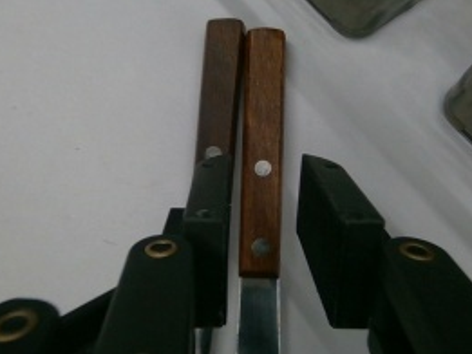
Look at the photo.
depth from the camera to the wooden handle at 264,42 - 6 in
